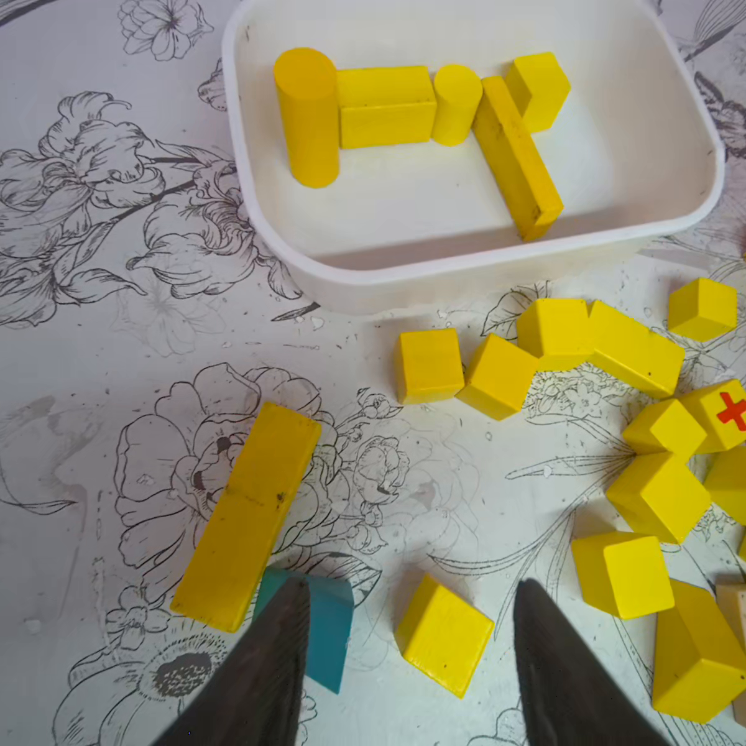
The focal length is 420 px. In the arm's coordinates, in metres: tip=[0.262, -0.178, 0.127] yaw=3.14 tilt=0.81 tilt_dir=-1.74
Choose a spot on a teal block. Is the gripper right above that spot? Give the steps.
Teal block: at (333, 602)
Going straight down, the gripper lands at: (374, 558)
Gap right in the image ~ -0.019 m
Gap up in the image ~ -0.012 m
Image right, in the arm's axes = (cos(yaw), sin(yaw)) = (cos(3.14), sin(3.14)) = (-1.000, 0.002)
Image up, in the arm's axes = (-sin(yaw), cos(yaw)) = (-0.002, -1.000)
Move = gap right * image right + gap up * image up = -0.019 * (-1.000, 0.002) + (-0.012) * (-0.002, -1.000) = (0.019, 0.012) m
Target = tip + move = (0.262, -0.178) + (0.019, 0.012) = (0.281, -0.166) m
Distance to move = sqrt(0.019**2 + 0.012**2) = 0.022 m
Lined up (within 0.02 m)? 0.022 >= 0.02, so no
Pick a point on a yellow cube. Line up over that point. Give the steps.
Yellow cube: at (441, 635)
Going straight down, the gripper lands at: (374, 558)
Gap right in the image ~ 0.026 m
Gap up in the image ~ -0.026 m
Image right, in the arm's axes = (cos(yaw), sin(yaw)) = (cos(3.14), sin(3.14)) = (-1.000, 0.002)
Image up, in the arm's axes = (-sin(yaw), cos(yaw)) = (-0.002, -1.000)
Move = gap right * image right + gap up * image up = 0.026 * (-1.000, 0.002) + (-0.026) * (-0.002, -1.000) = (-0.026, 0.026) m
Target = tip + move = (0.262, -0.178) + (-0.026, 0.026) = (0.236, -0.152) m
Distance to move = sqrt((-0.026)**2 + 0.026**2) = 0.037 m
Lined up before the move (within 0.02 m)? 0.037 >= 0.02, so no
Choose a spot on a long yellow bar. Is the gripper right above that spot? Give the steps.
Long yellow bar: at (225, 568)
Going straight down, the gripper lands at: (374, 558)
Gap right in the image ~ -0.065 m
Gap up in the image ~ -0.002 m
Image right, in the arm's axes = (cos(yaw), sin(yaw)) = (cos(3.14), sin(3.14)) = (-1.000, 0.002)
Image up, in the arm's axes = (-sin(yaw), cos(yaw)) = (-0.002, -1.000)
Move = gap right * image right + gap up * image up = -0.065 * (-1.000, 0.002) + (-0.002) * (-0.002, -1.000) = (0.065, 0.002) m
Target = tip + move = (0.262, -0.178) + (0.065, 0.002) = (0.327, -0.176) m
Distance to move = sqrt(0.065**2 + 0.002**2) = 0.065 m
Lined up (within 0.02 m)? 0.065 >= 0.02, so no
